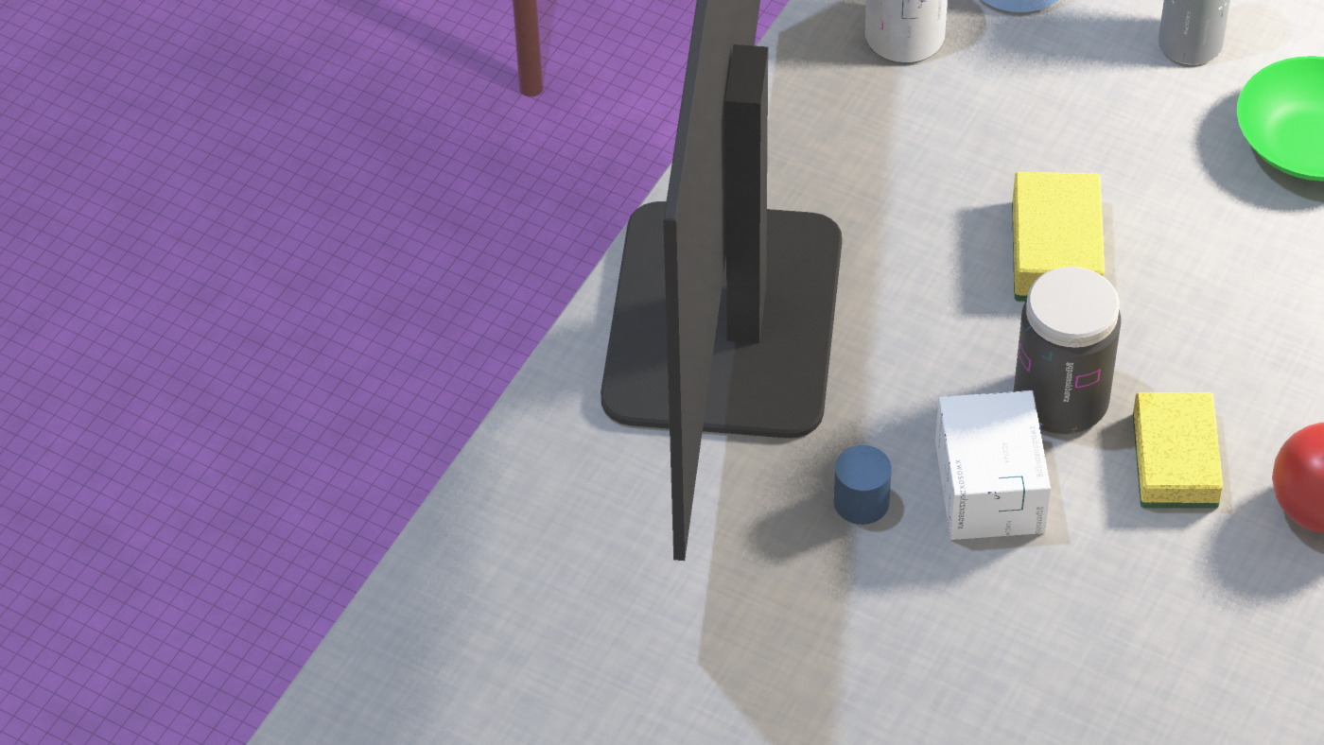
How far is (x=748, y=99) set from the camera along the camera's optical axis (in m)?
2.286

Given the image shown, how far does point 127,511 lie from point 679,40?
897mm

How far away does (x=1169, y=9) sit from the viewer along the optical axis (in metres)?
2.644

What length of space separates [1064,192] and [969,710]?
46.3 centimetres

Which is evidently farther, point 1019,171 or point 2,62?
point 2,62

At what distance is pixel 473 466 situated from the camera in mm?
2442

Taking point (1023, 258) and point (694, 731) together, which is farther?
point (1023, 258)

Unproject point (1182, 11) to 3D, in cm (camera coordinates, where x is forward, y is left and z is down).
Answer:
(263.2, -42.1, -29.1)

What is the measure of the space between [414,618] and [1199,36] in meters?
0.817

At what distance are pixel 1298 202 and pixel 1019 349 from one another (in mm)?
319

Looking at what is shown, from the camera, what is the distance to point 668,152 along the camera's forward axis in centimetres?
374.9

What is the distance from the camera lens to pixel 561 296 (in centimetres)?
362.0

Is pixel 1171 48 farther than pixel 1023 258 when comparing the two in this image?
Yes

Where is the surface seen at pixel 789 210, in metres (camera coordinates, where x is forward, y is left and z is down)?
(2.591, -0.101, -0.129)

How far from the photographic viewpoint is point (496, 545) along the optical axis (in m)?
2.397

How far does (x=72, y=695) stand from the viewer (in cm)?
331.0

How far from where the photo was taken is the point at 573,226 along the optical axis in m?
3.683
